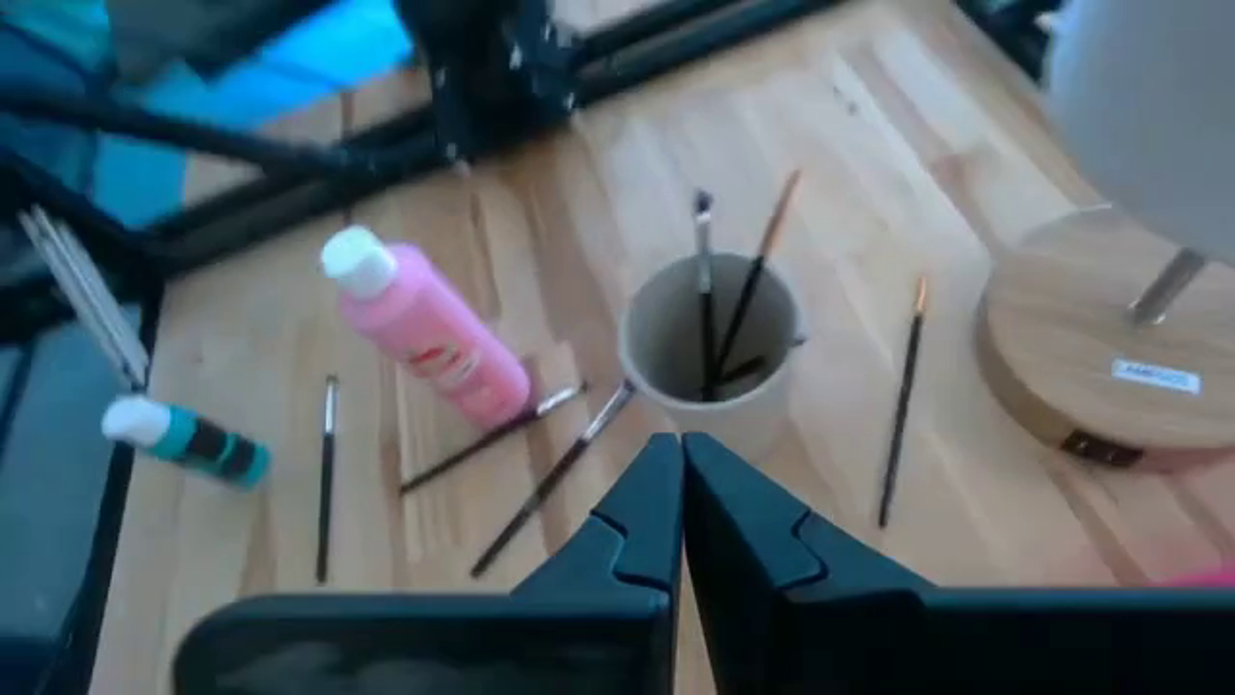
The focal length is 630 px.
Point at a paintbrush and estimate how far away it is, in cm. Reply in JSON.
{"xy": [774, 228], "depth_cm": 41.9}
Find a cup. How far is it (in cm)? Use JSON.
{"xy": [743, 417], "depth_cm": 28.0}
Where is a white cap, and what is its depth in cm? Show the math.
Location: (357, 259)
Edges: (332, 236), (384, 288)
Size in pixels = sqrt((384 - 332)**2 + (288 - 236)**2) = 74 px
Real size ~ 3.4 cm
Depth = focal length * real size / size in pixels = 630 * 3.4 / 74 = 28.9 cm
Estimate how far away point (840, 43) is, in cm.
49.7
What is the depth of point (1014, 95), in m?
0.429
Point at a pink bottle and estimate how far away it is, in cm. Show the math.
Location: (406, 309)
Edges: (393, 356), (456, 293)
Size in pixels = sqrt((456 - 393)**2 + (356 - 293)**2) = 89 px
Real size ~ 4.5 cm
Depth = focal length * real size / size in pixels = 630 * 4.5 / 89 = 31.9 cm
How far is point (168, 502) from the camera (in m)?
0.452
